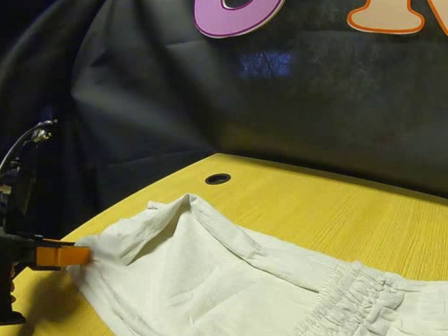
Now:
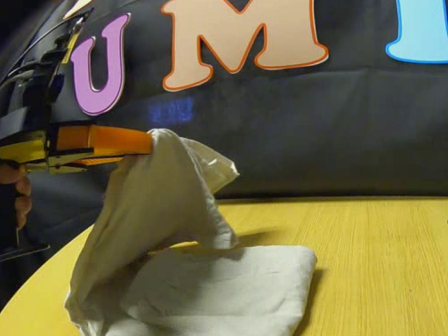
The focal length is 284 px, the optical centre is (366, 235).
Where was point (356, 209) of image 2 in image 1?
out of view
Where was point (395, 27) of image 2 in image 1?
out of view
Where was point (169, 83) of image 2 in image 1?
[357, 18]
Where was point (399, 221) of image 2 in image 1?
out of view
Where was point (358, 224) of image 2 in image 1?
out of view
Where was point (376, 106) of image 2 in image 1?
out of view
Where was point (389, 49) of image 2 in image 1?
out of view
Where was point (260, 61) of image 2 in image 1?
out of view
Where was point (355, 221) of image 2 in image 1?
out of view
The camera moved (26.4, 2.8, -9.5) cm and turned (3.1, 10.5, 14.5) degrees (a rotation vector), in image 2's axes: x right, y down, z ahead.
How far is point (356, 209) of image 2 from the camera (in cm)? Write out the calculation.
In image 1: out of view, so can't triangulate
Estimated depth: about 62.9 cm
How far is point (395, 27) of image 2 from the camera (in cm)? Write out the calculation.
In image 1: out of view, so can't triangulate
Estimated depth: about 42.9 cm
